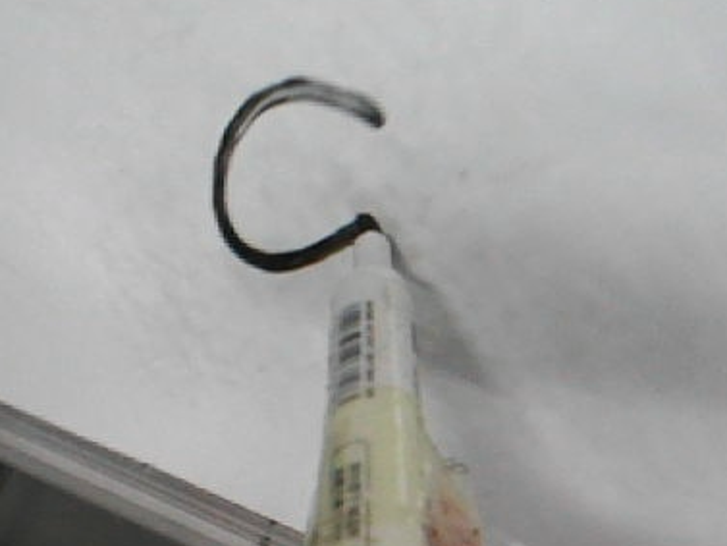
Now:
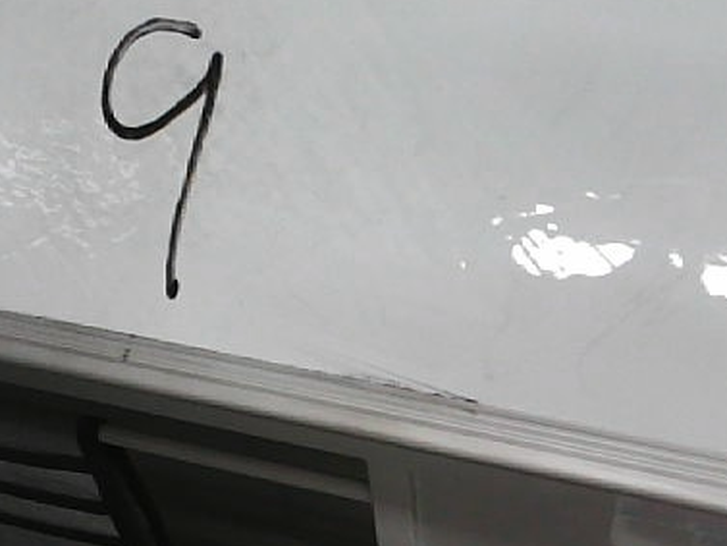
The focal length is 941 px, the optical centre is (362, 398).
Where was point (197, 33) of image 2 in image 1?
[378, 118]
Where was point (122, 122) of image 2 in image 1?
[247, 240]
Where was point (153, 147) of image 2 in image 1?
[302, 287]
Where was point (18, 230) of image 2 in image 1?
[104, 350]
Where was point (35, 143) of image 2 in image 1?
[115, 239]
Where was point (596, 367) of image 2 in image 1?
out of view
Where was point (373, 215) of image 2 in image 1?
[679, 478]
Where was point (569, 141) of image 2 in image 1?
out of view
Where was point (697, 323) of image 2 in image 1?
out of view
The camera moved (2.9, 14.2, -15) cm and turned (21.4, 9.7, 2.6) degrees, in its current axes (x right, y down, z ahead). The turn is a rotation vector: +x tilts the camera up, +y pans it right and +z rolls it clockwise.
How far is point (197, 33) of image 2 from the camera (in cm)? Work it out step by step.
Same point in image 1: (378, 118)
Lens distortion: small
Without the rotation = (378, 118) rotated by (-21.4, -9.7, -2.6) degrees = (214, 480)
Shift in y = 480 - 33 = 447 px
Pixels from centre = 480 - 398 = 82 px
Depth = (focal length × move down - pixels from centre × move ahead) / shift = (941 × 14.2 - 82 × (-15)) / 447 = (13362.2 - (-1230)) / 447 = 14592.2 / 447 = 32.6 cm
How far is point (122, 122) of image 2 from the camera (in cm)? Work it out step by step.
Same point in image 1: (247, 240)
Lens distortion: small
Without the rotation = (247, 240) rotated by (-21.4, -9.7, -2.6) degrees = (77, 607)
Shift in y = 607 - 122 = 485 px
Pixels from centre = 607 - 398 = 209 px
Depth = (focal length × move down - pixels from centre × move ahead) / shift = (941 × 14.2 - 209 × (-15)) / 485 = (13362.2 - (-3135)) / 485 = 16497.2 / 485 = 34.0 cm
